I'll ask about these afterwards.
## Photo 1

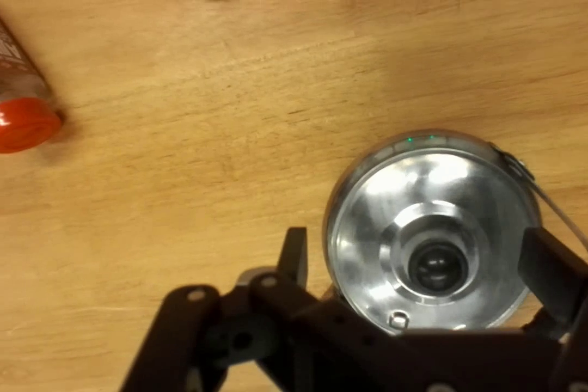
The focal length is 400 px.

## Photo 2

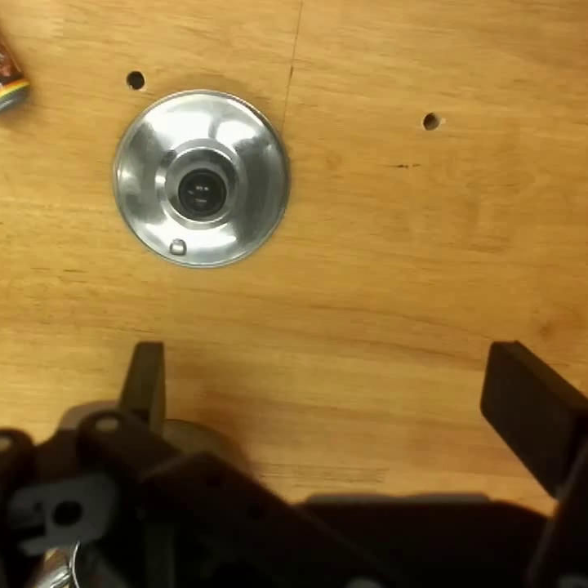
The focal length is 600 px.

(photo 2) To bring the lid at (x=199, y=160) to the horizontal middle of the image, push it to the right.
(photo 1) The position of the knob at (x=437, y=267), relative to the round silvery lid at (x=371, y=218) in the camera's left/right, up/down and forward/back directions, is 0.027 meters right, 0.020 meters down and 0.011 meters back.
